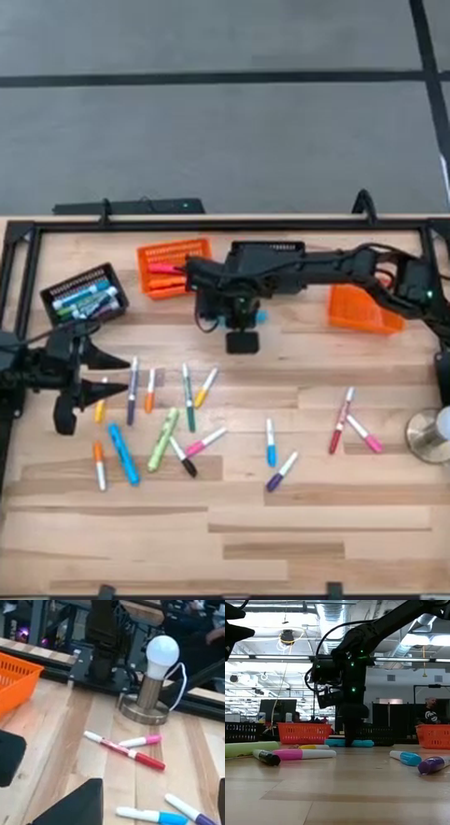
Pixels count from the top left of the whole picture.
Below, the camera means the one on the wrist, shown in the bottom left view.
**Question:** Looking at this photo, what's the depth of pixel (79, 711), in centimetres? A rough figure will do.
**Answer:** 62 centimetres.

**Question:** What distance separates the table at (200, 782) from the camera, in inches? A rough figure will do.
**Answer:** 20 inches.

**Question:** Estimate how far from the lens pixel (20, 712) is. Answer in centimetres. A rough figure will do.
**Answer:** 57 centimetres.

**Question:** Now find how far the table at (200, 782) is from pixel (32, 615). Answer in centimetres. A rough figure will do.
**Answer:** 166 centimetres.

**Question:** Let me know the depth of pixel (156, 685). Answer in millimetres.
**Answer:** 643 millimetres.

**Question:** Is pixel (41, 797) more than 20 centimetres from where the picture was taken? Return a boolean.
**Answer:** True

